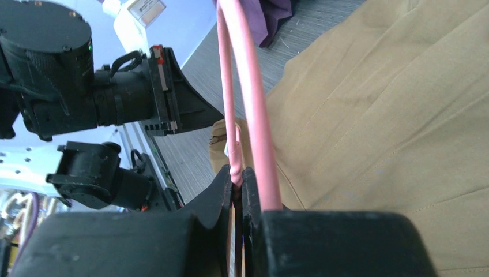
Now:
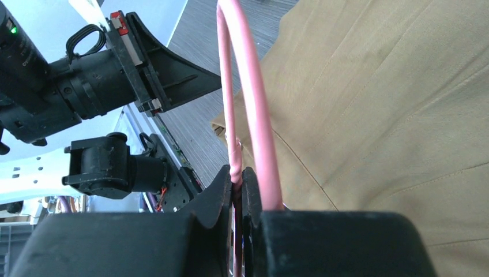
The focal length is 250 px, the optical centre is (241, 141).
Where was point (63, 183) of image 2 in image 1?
[47, 180]
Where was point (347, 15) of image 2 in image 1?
[343, 66]
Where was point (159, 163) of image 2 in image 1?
[145, 181]
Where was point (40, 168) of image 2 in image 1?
[27, 160]
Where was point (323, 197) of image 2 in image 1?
hidden
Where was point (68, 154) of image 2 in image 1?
[60, 153]
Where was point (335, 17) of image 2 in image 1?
[333, 67]
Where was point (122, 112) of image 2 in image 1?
[116, 130]
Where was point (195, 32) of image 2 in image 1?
[204, 68]
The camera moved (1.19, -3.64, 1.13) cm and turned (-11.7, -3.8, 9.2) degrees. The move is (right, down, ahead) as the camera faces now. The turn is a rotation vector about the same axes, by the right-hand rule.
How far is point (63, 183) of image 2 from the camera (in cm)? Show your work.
Same point in image 1: (47, 180)
Lens distortion: small
With the camera's turn undone = (47, 180) rotated by (11.7, 3.8, -9.2) degrees = (80, 155)
Disparity in y = 155 - 183 = -28 px
Pixels from centre = 155 - 141 = 14 px
Depth = (focal length * move down - pixels from centre * move ahead) / disparity = (250 * (-3.64) - 14 * 1.13) / (-28) = (-910 - 15.82) / (-28) = -925.82 / (-28) = 33.1 cm
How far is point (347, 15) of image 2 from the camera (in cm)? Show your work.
Same point in image 1: (343, 66)
Lens distortion: small
With the camera's turn undone = (343, 66) rotated by (11.7, 3.8, -9.2) degrees = (354, -17)
Disparity in y = -17 - 15 = -32 px
Pixels from centre = -17 - 141 = -158 px
Depth = (focal length * move down - pixels from centre * move ahead) / disparity = (250 * (-3.64) - (-158) * 1.13) / (-32) = (-910 - (-178.54)) / (-32) = -731.46 / (-32) = 22.9 cm
